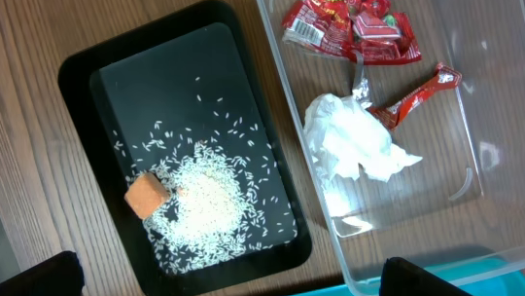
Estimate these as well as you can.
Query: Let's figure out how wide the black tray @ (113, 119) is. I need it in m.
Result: About 0.189m, judging by the image.
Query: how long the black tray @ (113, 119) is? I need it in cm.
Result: I'd guess 27.3cm.
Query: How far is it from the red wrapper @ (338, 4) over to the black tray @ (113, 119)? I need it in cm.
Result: The distance is about 25.7cm.
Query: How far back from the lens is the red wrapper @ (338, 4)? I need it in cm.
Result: 29.4cm, roughly.
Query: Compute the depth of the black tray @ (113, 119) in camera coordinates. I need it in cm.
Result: It's roughly 34.6cm from the lens.
